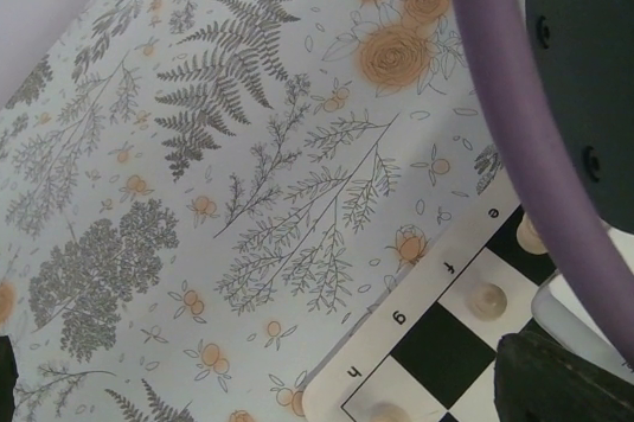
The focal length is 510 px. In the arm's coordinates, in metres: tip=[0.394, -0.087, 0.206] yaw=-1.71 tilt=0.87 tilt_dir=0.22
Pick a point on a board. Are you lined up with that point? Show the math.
Board: pixel (405, 376)
Spot straight below the gripper: (400, 368)
Gap right in the image ≈ 0.003 m
Gap up in the image ≈ -0.004 m
Image right, in the arm's axes = (cos(yaw), sin(yaw)) = (cos(-1.71), sin(-1.71)) = (-0.139, -0.990)
Image up, in the arm's axes = (-sin(yaw), cos(yaw)) = (0.990, -0.139)
Move = gap right × image right + gap up × image up = 0.003 × (-0.139, -0.990) + (-0.004) × (0.990, -0.139) = (-0.004, -0.002) m
Target = tip + move = (0.394, -0.087) + (-0.004, -0.002) = (0.390, -0.089) m
Distance to move = √((-0.004)² + (-0.002)²) = 0.004 m
Lined up (within 0.02 m)? 0.004 < 0.02, so yes
